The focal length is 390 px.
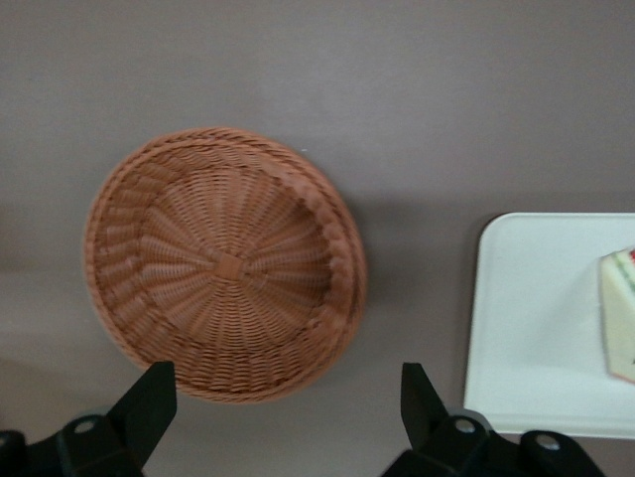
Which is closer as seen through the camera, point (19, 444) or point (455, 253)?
point (19, 444)

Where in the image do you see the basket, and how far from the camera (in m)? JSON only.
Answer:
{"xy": [222, 263], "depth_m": 0.431}

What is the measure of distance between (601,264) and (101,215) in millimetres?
521

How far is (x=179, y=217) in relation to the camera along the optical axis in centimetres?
42.2

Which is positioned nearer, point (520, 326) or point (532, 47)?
point (532, 47)

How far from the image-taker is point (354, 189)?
16.13 inches

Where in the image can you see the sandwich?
(621, 314)

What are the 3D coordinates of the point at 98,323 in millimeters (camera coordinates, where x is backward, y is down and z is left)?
(-477, 99, 276)

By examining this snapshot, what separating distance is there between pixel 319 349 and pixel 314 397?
102mm

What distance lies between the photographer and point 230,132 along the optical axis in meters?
0.348

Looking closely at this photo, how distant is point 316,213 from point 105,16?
0.292 meters

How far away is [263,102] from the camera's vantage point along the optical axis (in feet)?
1.298

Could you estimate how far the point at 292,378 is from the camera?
0.416 m

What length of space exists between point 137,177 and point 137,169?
0.037 ft

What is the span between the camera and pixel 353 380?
467 mm

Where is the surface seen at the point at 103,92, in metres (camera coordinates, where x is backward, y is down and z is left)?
(-0.406, -0.160, 0.230)

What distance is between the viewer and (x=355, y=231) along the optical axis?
0.361 m

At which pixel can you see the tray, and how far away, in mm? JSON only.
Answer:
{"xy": [527, 328], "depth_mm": 432}

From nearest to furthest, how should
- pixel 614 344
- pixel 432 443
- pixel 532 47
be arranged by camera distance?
pixel 432 443
pixel 532 47
pixel 614 344

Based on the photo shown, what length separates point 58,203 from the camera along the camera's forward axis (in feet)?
1.448
